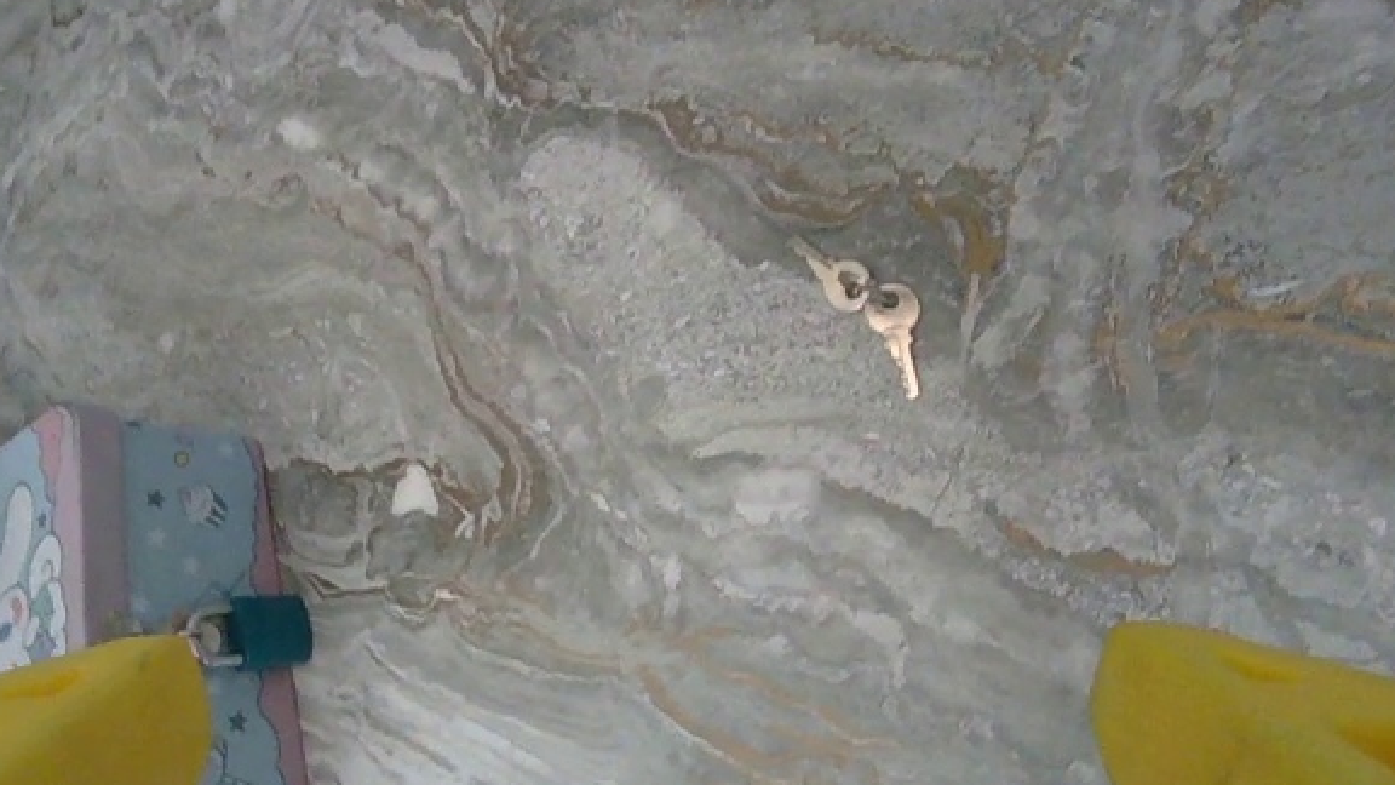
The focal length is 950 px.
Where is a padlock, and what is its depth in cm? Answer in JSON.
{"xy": [253, 633], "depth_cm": 31.7}
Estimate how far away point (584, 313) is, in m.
0.301
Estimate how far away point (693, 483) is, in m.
0.266
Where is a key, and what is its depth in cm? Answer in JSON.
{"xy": [844, 279], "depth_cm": 25.5}
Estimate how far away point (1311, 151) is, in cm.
20.4
